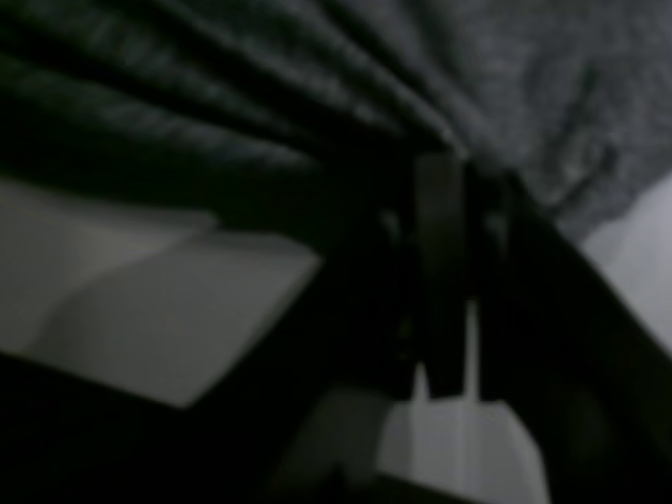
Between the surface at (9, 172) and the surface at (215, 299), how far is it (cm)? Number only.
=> 5.2
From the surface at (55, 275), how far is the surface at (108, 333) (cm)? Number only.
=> 1.8
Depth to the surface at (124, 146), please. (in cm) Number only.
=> 13.5
